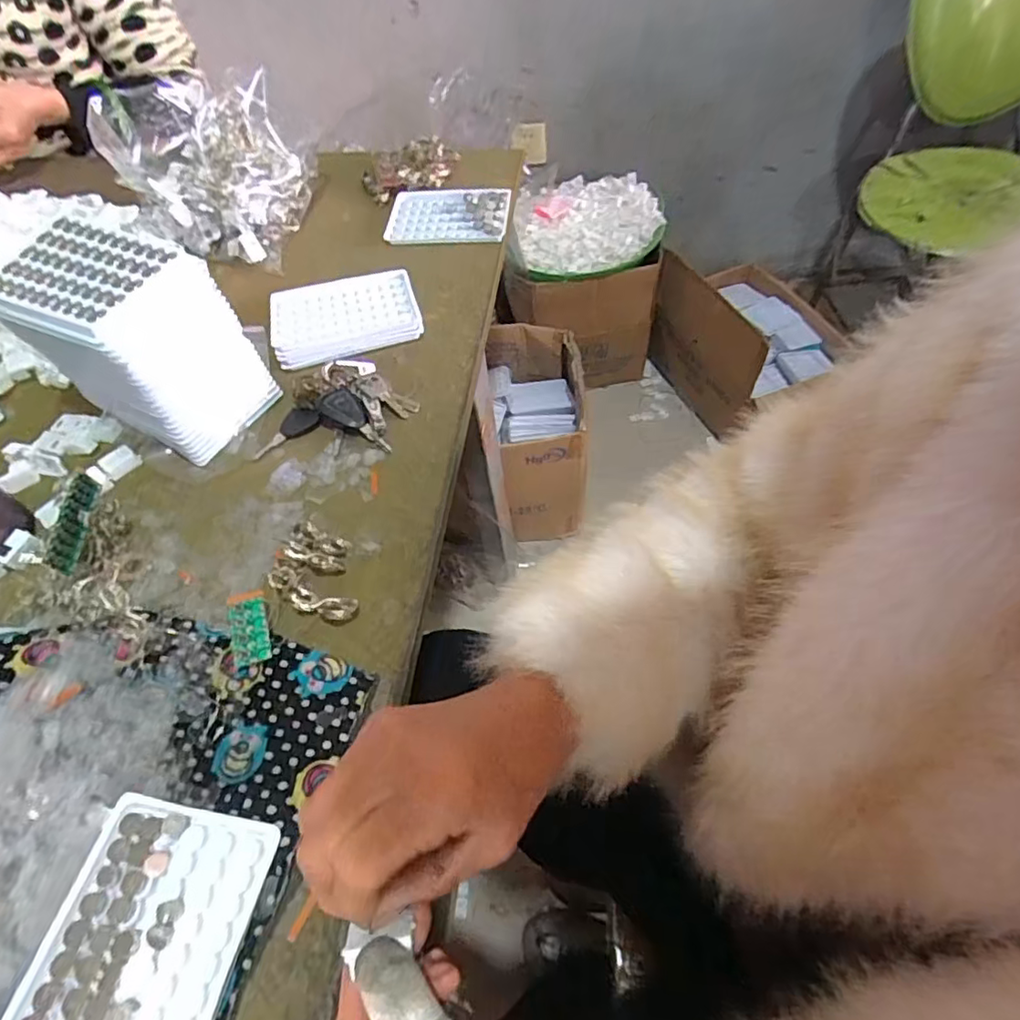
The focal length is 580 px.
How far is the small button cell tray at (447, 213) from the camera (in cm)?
63.8
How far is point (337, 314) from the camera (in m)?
0.530
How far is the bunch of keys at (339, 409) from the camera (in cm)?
46.6
